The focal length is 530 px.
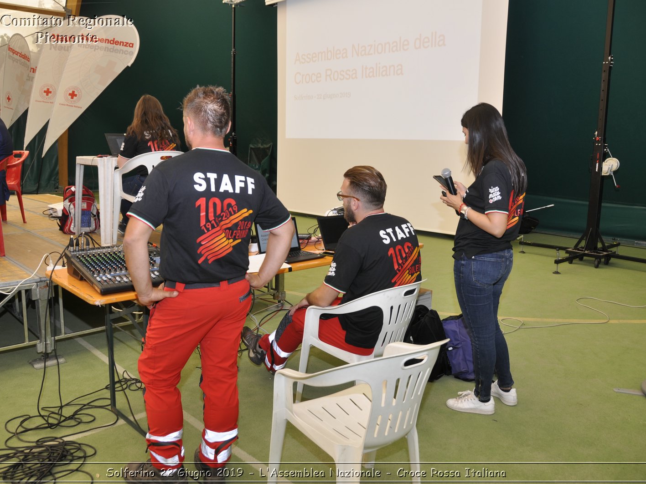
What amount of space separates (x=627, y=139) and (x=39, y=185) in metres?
9.97

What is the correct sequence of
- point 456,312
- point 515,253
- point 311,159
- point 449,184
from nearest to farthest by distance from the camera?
point 449,184, point 456,312, point 515,253, point 311,159

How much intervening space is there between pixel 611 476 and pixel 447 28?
17.9 ft

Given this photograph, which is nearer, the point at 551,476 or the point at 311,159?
the point at 551,476

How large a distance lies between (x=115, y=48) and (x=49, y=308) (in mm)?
5919

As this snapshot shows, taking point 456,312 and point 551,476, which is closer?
point 551,476

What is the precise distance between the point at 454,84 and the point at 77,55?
19.6 ft

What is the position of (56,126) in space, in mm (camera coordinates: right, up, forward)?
(-4483, 1947, 8765)

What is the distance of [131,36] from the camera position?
7.77 m

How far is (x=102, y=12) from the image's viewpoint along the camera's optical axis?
435 inches

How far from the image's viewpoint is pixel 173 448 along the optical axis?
6.22ft

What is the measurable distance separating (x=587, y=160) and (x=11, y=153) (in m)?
6.31

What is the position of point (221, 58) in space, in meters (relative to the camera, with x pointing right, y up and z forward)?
(-1.97, 3.56, 10.21)

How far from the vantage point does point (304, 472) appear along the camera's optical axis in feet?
7.01

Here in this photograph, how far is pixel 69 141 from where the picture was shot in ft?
36.2

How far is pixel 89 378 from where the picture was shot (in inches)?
114

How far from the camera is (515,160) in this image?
235cm

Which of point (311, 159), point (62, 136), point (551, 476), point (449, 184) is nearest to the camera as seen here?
point (551, 476)

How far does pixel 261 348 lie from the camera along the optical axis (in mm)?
2886

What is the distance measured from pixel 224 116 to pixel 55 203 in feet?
17.0

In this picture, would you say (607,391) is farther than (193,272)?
Yes

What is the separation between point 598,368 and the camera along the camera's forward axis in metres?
3.18

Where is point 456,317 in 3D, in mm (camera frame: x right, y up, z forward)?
(787, -444, 3149)
